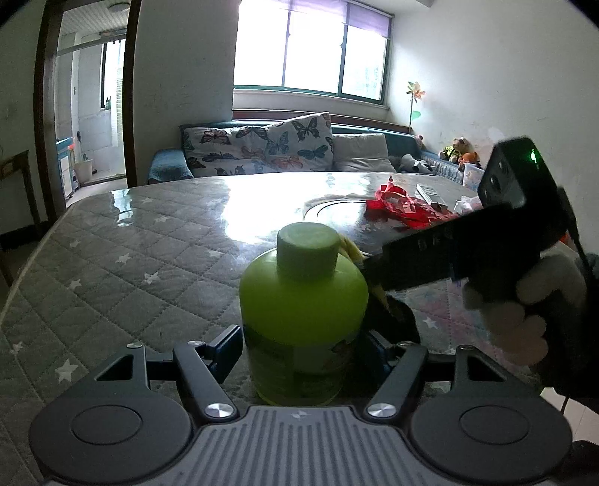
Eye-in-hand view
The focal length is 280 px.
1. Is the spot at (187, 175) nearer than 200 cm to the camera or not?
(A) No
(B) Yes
B
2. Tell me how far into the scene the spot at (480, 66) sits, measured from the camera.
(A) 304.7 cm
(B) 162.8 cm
B
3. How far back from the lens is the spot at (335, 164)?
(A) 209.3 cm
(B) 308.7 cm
A
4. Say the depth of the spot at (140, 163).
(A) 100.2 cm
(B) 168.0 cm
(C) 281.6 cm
B
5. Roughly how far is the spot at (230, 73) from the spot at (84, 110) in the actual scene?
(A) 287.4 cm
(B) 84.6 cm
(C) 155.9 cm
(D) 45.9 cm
A
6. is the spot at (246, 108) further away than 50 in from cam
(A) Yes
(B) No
A
